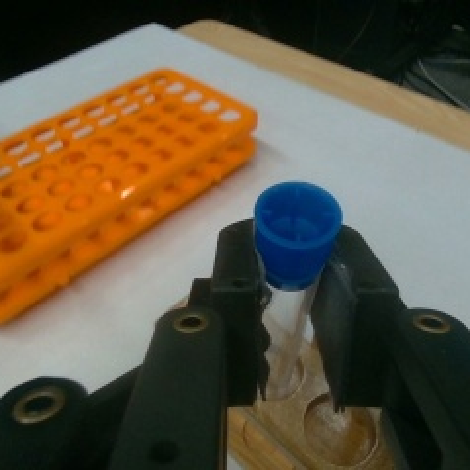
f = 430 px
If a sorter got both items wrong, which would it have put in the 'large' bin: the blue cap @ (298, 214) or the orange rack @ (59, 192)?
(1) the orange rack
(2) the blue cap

(2) the blue cap

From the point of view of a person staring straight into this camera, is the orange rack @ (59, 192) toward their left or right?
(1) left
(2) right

(2) right

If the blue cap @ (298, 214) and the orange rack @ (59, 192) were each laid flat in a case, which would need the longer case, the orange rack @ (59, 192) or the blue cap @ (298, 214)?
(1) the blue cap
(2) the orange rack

(2) the orange rack

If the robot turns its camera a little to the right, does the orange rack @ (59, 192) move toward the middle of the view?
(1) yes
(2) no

(2) no

